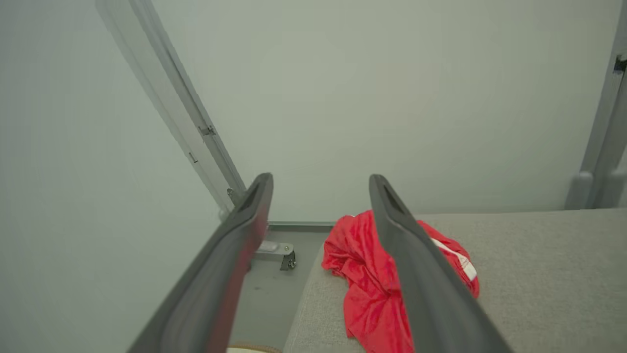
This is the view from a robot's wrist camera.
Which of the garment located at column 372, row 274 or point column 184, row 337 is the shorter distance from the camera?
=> point column 184, row 337
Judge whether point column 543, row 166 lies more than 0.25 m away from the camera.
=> yes
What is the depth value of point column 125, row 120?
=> roughly 55.3 cm
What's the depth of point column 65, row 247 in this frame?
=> roughly 43.2 cm
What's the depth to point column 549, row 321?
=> roughly 22.9 cm
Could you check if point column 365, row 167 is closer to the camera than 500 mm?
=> no
